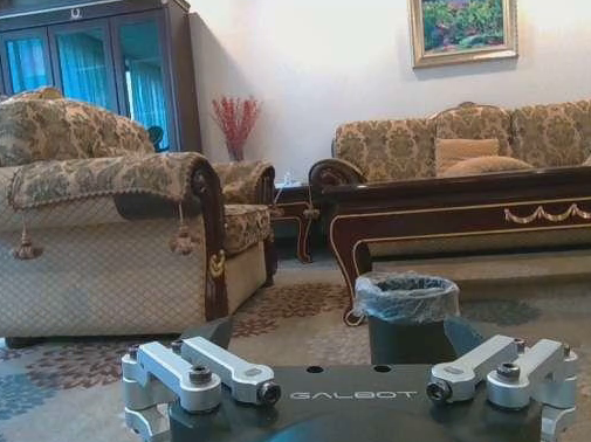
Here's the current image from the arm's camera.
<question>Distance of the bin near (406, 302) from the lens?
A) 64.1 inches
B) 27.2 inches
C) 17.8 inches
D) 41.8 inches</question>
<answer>D)</answer>
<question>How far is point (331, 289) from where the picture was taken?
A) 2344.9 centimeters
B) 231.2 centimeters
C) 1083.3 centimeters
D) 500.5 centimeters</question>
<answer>B)</answer>
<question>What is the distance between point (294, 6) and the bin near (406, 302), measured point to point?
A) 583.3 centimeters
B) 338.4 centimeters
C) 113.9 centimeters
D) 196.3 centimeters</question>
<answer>B)</answer>
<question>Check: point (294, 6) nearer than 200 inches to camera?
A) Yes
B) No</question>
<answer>A)</answer>
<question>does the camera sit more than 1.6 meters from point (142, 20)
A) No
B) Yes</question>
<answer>B)</answer>
